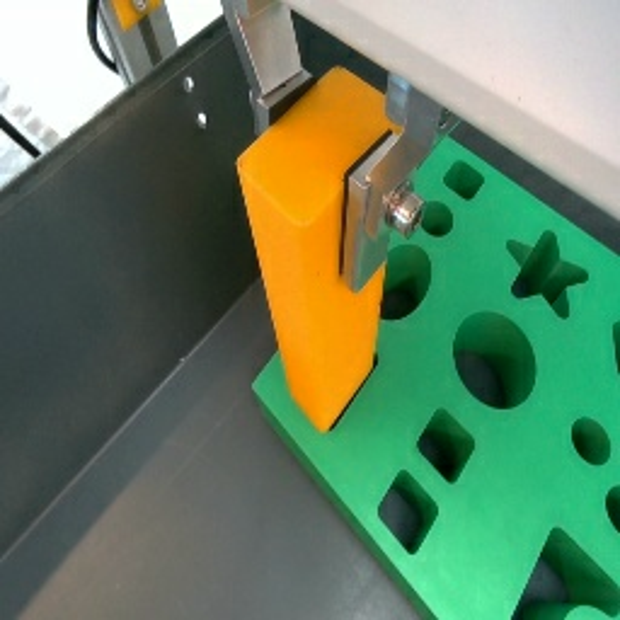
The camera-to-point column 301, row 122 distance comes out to five inches.
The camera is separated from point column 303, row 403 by nine inches.
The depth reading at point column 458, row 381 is ten inches.
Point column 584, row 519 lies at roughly eight inches from the camera.
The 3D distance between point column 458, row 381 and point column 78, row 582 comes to eleven inches.
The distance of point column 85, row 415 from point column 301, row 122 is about ten inches.
